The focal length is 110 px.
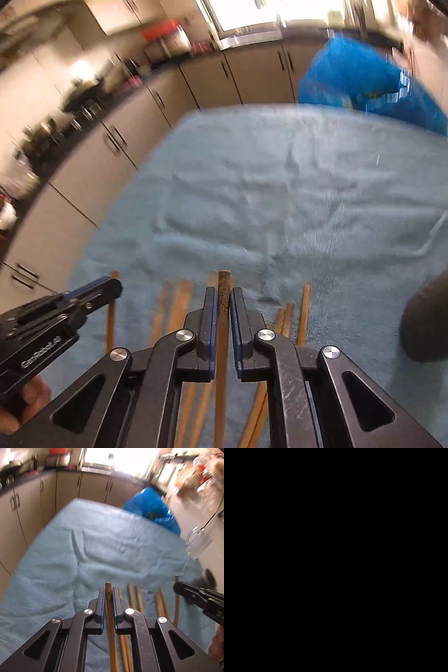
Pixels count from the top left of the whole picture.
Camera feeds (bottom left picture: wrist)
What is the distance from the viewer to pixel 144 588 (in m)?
0.236

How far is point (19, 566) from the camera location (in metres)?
0.167

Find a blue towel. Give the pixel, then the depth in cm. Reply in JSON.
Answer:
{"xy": [75, 554], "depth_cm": 23.6}

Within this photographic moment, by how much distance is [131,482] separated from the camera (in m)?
1.029

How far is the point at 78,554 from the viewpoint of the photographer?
23.9 cm

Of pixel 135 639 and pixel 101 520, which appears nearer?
pixel 135 639

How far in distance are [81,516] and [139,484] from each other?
1.140m

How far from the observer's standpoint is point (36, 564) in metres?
0.187

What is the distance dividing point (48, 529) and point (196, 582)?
0.452 m

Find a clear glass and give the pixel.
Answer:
[197,543]

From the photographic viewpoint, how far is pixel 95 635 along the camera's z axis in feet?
0.478

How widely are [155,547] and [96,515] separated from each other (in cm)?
24.4

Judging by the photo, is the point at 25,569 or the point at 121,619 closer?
the point at 121,619

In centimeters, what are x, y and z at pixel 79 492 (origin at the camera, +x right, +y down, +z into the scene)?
(-42.3, -89.3, 114.2)

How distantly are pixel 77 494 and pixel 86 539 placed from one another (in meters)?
1.271

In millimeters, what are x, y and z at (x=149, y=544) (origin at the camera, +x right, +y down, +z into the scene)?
(133, -56, 353)

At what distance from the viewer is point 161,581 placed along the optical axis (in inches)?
10.43

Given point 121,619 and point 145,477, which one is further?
point 145,477

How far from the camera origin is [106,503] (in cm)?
126.5
